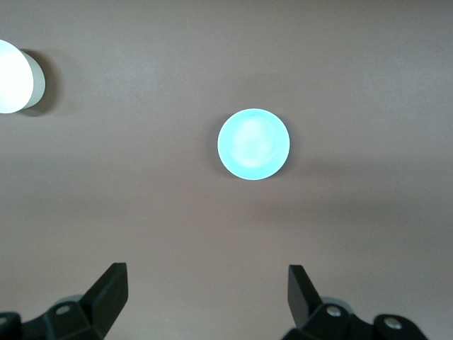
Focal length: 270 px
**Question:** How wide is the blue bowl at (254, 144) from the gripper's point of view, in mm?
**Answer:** Maybe 122 millimeters.

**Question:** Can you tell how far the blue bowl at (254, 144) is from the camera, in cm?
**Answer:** It's roughly 49.4 centimeters from the lens.

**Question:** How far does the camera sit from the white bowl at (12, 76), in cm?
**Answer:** I'd estimate 47.0 centimeters.

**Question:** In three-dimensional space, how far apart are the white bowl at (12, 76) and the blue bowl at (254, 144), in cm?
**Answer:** Looks like 43.7 centimeters.

